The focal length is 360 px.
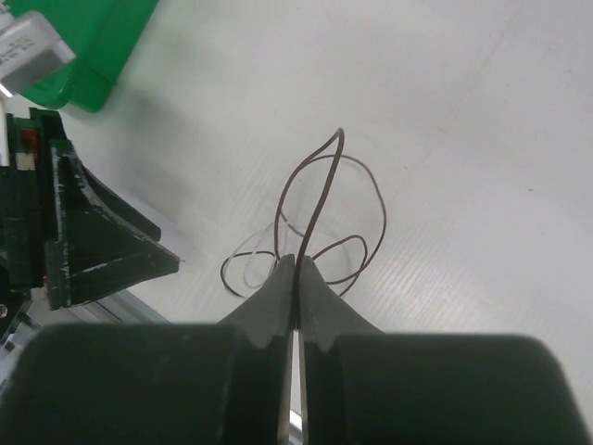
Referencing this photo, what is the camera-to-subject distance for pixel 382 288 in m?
0.309

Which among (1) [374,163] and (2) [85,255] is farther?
(1) [374,163]

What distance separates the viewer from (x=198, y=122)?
1.129 feet

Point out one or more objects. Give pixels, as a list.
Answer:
- thin brown cable (324, 176)

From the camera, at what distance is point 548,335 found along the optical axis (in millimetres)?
291

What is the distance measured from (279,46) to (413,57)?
125 mm

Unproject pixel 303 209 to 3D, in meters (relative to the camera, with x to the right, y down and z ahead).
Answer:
(0.003, -0.013, 0.324)

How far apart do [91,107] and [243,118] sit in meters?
0.149

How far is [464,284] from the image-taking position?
0.302 meters

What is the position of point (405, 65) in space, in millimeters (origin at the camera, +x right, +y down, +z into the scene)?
(95, -143, 327)

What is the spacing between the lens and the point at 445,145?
1.035ft

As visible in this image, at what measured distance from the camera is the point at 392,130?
321 millimetres

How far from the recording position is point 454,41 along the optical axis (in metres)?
0.326

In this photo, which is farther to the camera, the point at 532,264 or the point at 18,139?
the point at 532,264

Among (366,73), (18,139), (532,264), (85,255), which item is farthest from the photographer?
(366,73)

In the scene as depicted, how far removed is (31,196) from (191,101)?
19.5 centimetres

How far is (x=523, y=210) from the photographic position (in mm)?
303

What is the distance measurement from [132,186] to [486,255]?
1.076 feet
